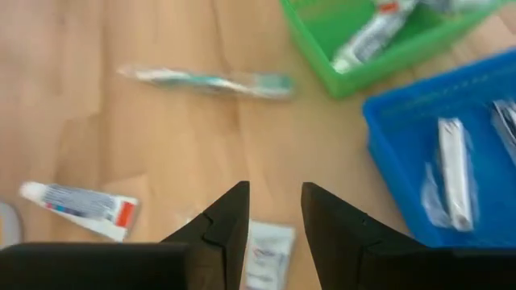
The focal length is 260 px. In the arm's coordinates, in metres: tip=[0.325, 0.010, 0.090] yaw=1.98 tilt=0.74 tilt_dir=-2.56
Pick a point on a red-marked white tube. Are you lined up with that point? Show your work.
Red-marked white tube: at (79, 205)
Spot straight below the gripper: (290, 216)
Error right in the image ≈ -0.174 m
Error up in the image ≈ 0.010 m
Image right, in the arm's axes = (cos(yaw), sin(yaw)) = (cos(1.98), sin(1.98)) = (-0.398, 0.917)
Image up, in the arm's axes = (-sin(yaw), cos(yaw)) = (-0.917, -0.398)
Move = error right × image right + error up × image up = -0.174 × (-0.398, 0.917) + 0.010 × (-0.917, -0.398) = (0.060, -0.164) m
Goal = tip + move = (0.325, 0.010) + (0.060, -0.164) = (0.385, -0.154) m
Distance to move = √(0.060² + (-0.164)²) = 0.175 m
Lined up (within 0.02 m)? 0.175 ≥ 0.02, so no
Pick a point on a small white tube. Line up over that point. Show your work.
Small white tube: at (267, 245)
Spot straight below the gripper: (290, 216)
Error right in the image ≈ -0.018 m
Error up in the image ≈ -0.021 m
Image right, in the arm's axes = (cos(yaw), sin(yaw)) = (cos(1.98), sin(1.98)) = (-0.398, 0.917)
Image up, in the arm's axes = (-sin(yaw), cos(yaw)) = (-0.917, -0.398)
Move = error right × image right + error up × image up = -0.018 × (-0.398, 0.917) + (-0.021) × (-0.917, -0.398) = (0.026, -0.008) m
Goal = tip + move = (0.325, 0.010) + (0.026, -0.008) = (0.351, 0.002) m
Distance to move = √(0.026² + (-0.008)²) = 0.027 m
Lined up already (within 0.02 m)? 0.027 ≥ 0.02, so no
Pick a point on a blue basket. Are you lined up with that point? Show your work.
Blue basket: at (408, 142)
Spot straight below the gripper: (290, 216)
Error right in the image ≈ 0.096 m
Error up in the image ≈ 0.055 m
Image right, in the arm's axes = (cos(yaw), sin(yaw)) = (cos(1.98), sin(1.98)) = (-0.398, 0.917)
Image up, in the arm's axes = (-sin(yaw), cos(yaw)) = (-0.917, -0.398)
Move = error right × image right + error up × image up = 0.096 × (-0.398, 0.917) + 0.055 × (-0.917, -0.398) = (-0.089, 0.066) m
Goal = tip + move = (0.325, 0.010) + (-0.089, 0.066) = (0.236, 0.076) m
Distance to move = √((-0.089)² + 0.066²) = 0.111 m
Lined up (within 0.02 m)? 0.111 ≥ 0.02, so no
